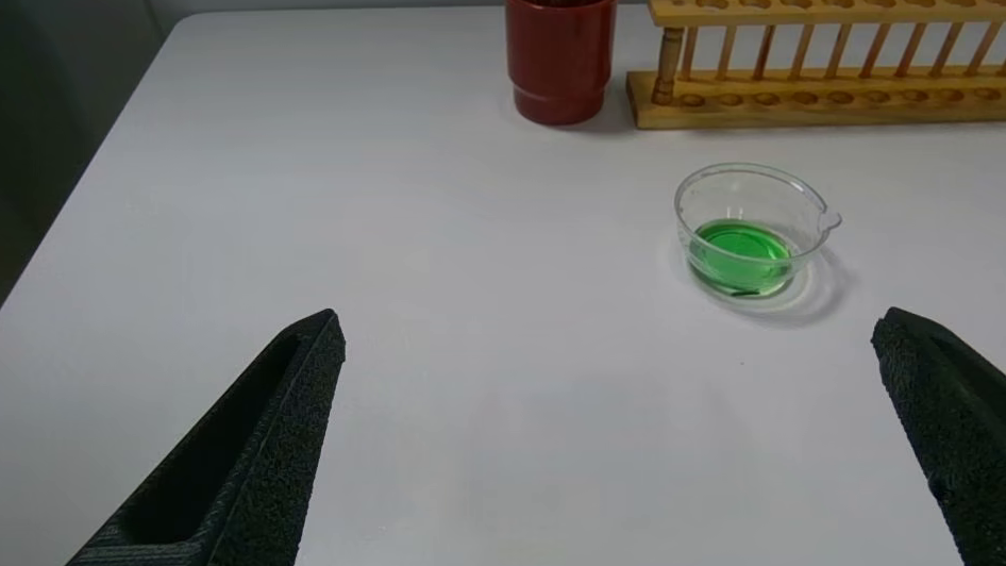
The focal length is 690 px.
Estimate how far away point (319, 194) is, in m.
0.449
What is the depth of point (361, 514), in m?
0.307
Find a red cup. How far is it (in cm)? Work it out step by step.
Pixel: (562, 42)
Opposite edges: (506, 50), (612, 50)
Size in the image = 612 − 506 = 106 px
True size ≈ 7.4 cm
Depth = focal length × true size ÷ size in the image = 690 × 7.4 ÷ 106 = 48.2 cm
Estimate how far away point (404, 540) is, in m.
0.299
